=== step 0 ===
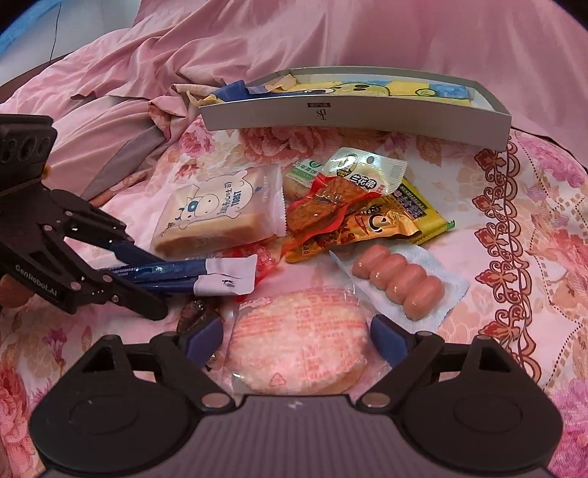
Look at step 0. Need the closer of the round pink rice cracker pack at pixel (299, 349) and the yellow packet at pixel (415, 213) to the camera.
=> round pink rice cracker pack
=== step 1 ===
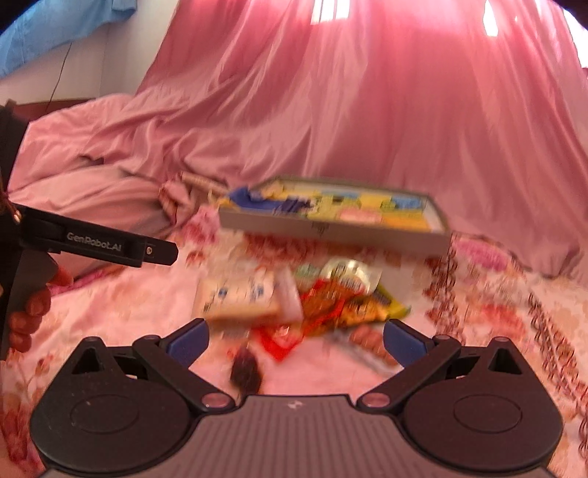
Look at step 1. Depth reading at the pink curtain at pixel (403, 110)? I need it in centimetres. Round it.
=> 57
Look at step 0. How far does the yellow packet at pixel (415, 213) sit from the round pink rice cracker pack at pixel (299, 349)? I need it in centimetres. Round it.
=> 16
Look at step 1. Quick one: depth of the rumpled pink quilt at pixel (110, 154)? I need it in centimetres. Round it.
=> 51
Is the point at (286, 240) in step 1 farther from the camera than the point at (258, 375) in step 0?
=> Yes.
